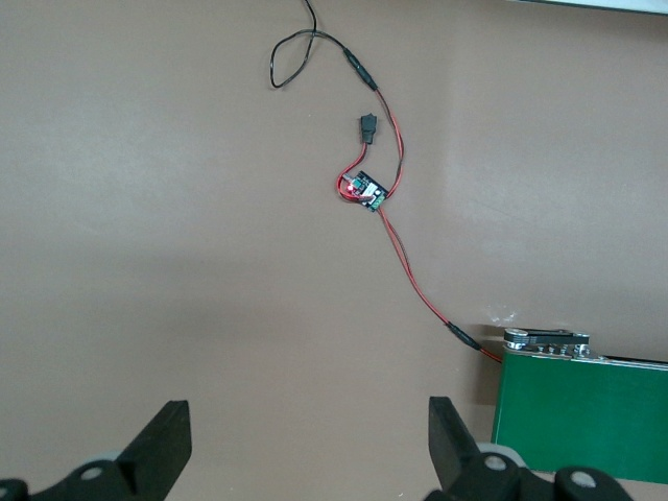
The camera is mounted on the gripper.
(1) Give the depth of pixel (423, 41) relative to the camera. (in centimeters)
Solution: 53.9 centimeters
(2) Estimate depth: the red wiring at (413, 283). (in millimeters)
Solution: 569 millimeters
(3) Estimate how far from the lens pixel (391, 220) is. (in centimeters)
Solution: 56.2 centimeters
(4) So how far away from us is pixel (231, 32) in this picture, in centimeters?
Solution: 54.1 centimeters
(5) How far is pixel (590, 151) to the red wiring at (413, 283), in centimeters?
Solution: 30.0 centimeters
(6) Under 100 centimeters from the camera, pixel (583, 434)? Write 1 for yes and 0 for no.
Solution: 1
